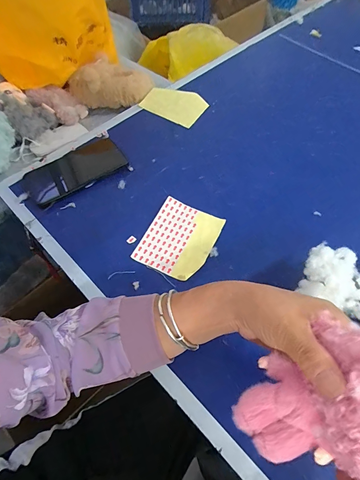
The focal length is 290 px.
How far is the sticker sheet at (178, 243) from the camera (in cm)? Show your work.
Edges: (192, 207), (160, 272)
Physical size parallel to the image plane ≈ 11.0 cm
Size in pixels = √((192 − 160)² + (272 − 207)²) = 72 px
Distance = focal length × physical size / size in pixels = 290 × 11.0 / 72 = 44.3 cm
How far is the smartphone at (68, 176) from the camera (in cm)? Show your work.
Edges: (27, 195), (120, 149)
Physical size parallel to the image plane ≈ 18.1 cm
Size in pixels = √((120 − 27)² + (195 − 149)²) = 104 px
Distance = focal length × physical size / size in pixels = 290 × 18.1 / 104 = 50.5 cm
